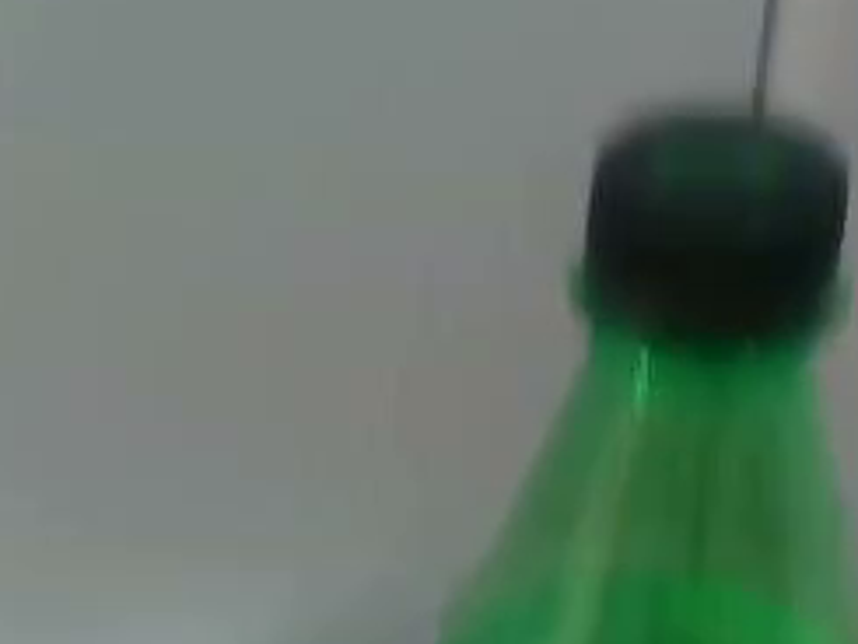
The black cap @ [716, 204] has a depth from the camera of 0.237 m.
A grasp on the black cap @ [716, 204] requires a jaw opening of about 0.028 m.
